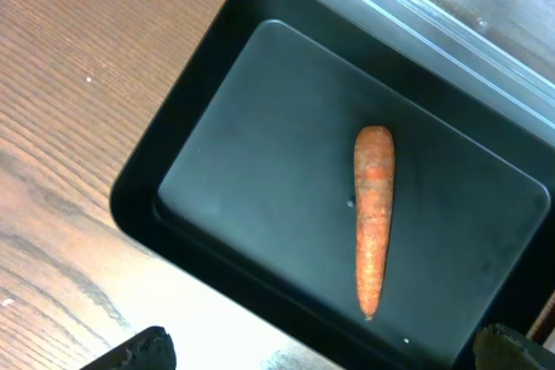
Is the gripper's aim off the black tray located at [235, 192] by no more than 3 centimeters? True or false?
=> False
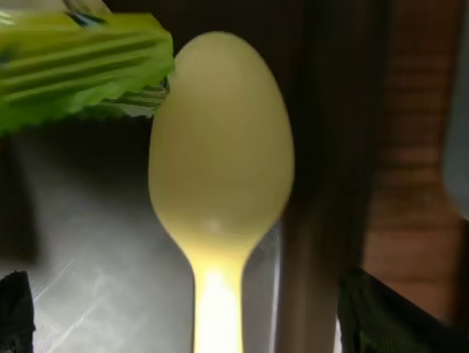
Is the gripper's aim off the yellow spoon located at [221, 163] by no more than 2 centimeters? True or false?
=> False
